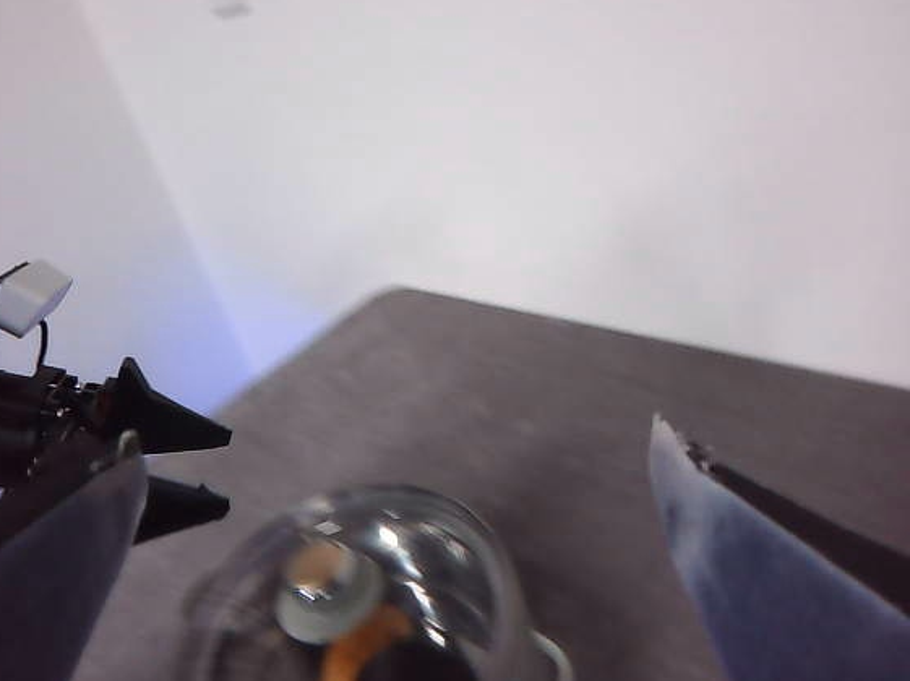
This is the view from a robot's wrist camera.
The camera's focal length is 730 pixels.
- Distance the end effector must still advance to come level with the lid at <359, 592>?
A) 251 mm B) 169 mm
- A) 251 mm
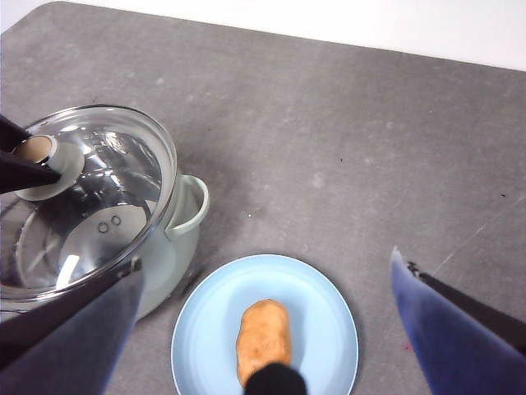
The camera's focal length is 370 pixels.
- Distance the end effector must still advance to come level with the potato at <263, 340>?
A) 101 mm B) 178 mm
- B) 178 mm
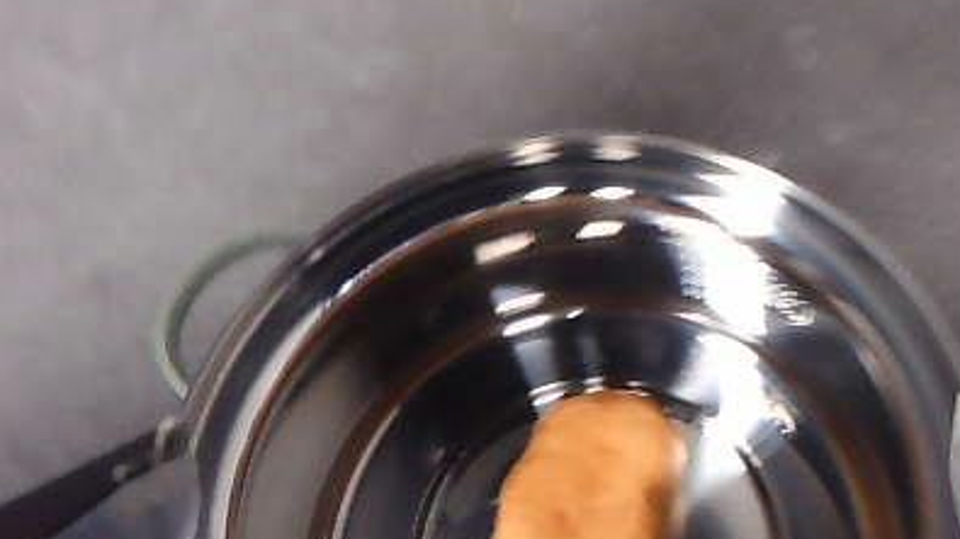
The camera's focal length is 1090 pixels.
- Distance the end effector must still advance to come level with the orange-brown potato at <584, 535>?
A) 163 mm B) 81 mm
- A) 163 mm
